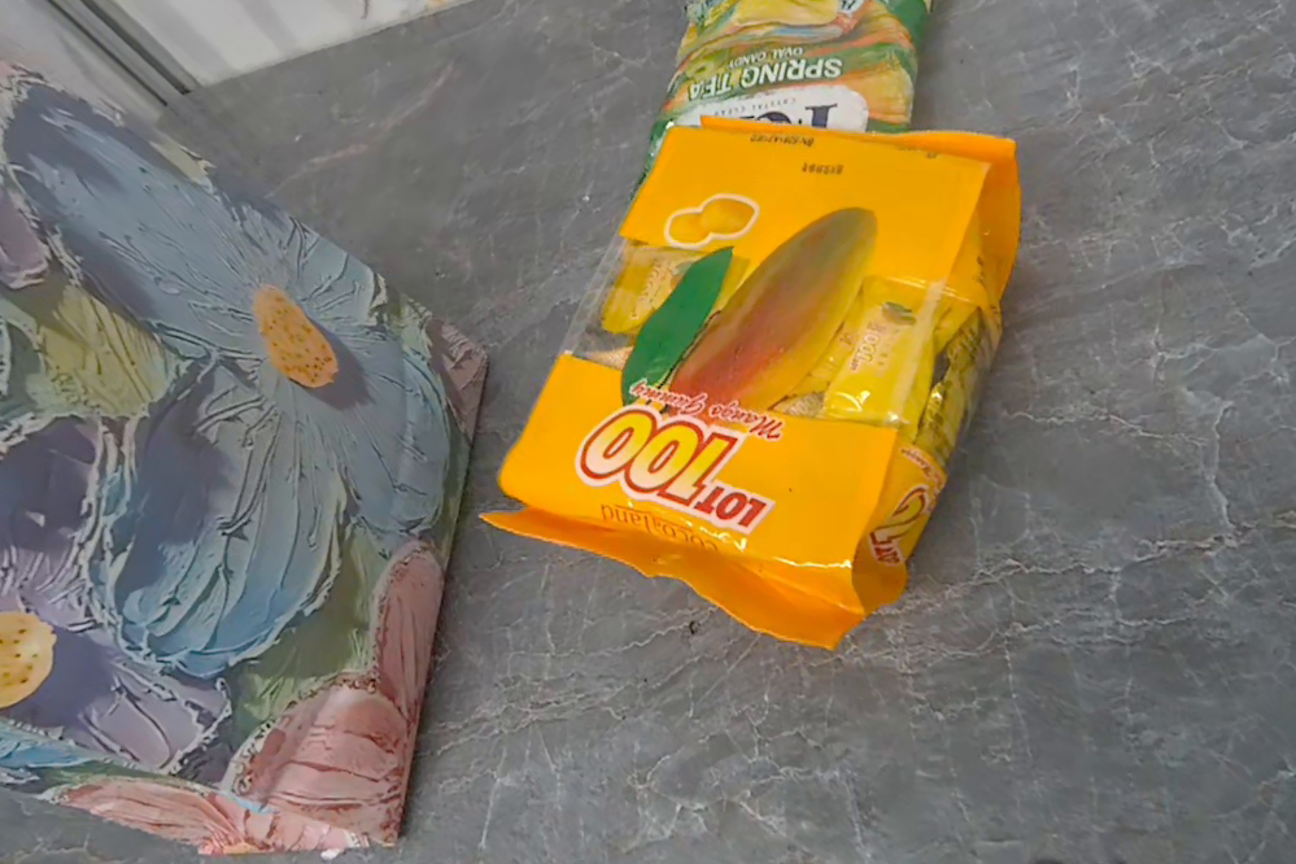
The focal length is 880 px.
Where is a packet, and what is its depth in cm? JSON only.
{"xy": [733, 446], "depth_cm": 27.3}
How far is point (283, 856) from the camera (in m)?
0.35
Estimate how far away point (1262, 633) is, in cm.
24.1
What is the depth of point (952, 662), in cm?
27.2
